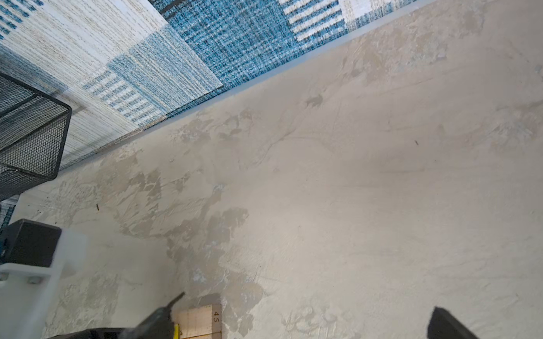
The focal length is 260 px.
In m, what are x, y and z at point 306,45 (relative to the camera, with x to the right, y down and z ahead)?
(0.054, -0.170, 0.386)

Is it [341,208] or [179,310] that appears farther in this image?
[179,310]

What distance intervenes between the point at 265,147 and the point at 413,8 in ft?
0.80

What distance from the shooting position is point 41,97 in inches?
17.50

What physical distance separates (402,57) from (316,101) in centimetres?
10.6

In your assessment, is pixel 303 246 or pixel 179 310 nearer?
pixel 303 246

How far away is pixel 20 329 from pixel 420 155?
322mm

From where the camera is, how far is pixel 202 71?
430mm

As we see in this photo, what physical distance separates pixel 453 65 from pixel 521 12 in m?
0.07

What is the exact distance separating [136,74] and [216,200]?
241 millimetres

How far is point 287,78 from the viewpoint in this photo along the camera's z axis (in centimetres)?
36.4

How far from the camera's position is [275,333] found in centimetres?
24.1

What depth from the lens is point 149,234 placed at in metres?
0.39

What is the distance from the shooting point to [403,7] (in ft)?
1.08

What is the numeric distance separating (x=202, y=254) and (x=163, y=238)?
3.04 inches

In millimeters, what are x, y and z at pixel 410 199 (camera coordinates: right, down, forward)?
(125, 26, 222)

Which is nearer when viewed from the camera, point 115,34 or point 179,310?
point 179,310

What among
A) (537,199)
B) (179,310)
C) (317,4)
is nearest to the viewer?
(537,199)

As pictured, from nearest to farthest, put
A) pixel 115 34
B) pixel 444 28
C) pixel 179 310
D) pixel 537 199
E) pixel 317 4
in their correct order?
pixel 537 199 → pixel 444 28 → pixel 179 310 → pixel 317 4 → pixel 115 34

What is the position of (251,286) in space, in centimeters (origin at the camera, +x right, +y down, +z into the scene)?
(-2.0, 11.4, 27.2)

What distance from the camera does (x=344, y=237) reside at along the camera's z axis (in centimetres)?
24.1

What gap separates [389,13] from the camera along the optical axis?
34.1cm

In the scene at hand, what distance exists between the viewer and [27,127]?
19.89 inches
